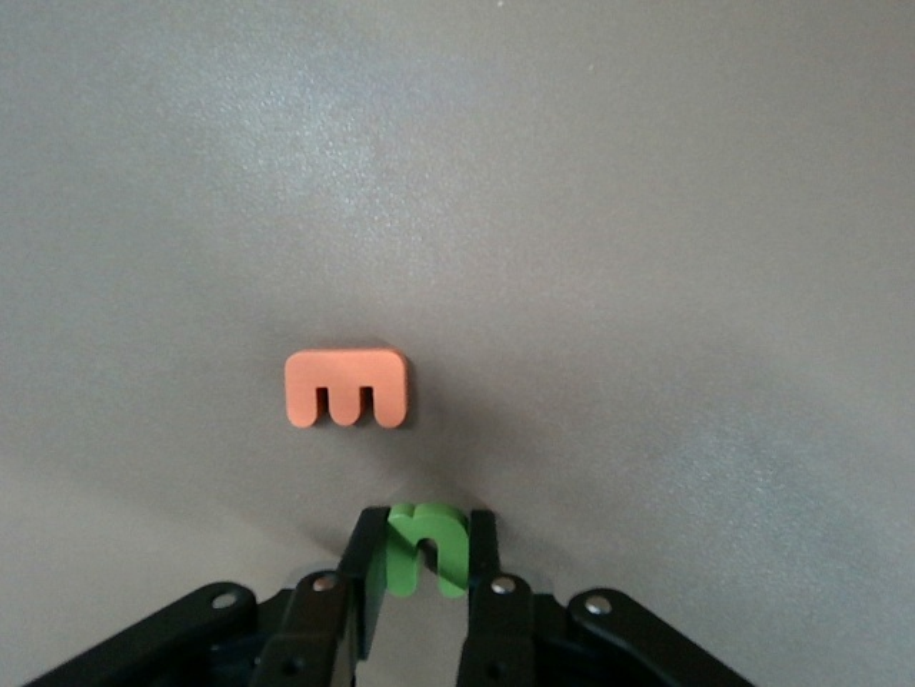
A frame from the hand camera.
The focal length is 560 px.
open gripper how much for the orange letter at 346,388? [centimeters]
about 2.0 centimeters
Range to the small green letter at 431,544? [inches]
about 6.2 inches
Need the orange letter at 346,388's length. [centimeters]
about 3.3 centimeters
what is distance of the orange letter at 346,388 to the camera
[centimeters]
about 14.6 centimeters
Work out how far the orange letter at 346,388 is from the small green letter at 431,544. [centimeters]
about 5.1 centimeters
